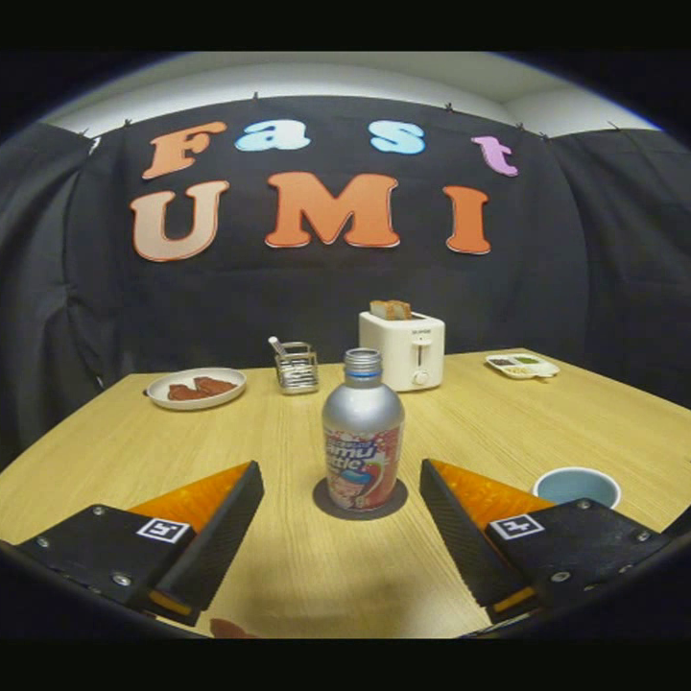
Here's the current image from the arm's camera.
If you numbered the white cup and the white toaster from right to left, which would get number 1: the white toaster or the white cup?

the white cup

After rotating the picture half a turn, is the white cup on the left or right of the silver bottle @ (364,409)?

left

